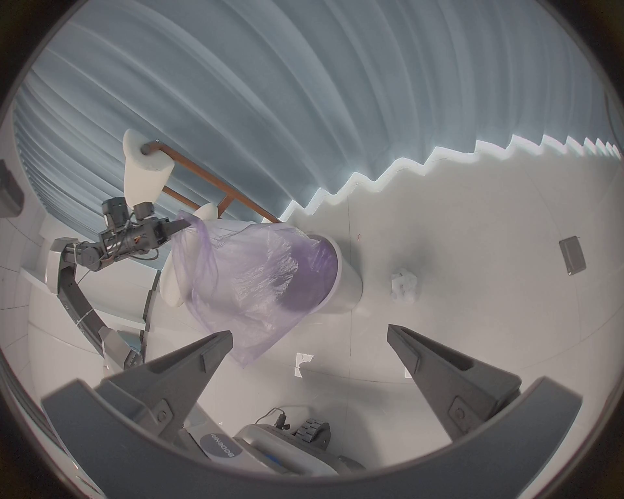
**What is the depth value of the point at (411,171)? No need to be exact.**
Around 612 millimeters.

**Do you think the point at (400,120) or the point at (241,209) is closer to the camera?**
The point at (400,120).

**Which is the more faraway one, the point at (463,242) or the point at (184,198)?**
The point at (184,198).

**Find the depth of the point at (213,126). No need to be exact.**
Around 487 millimeters.

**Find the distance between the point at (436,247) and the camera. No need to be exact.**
Around 459 millimeters.

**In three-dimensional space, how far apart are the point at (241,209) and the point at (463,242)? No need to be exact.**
Around 984 millimeters.

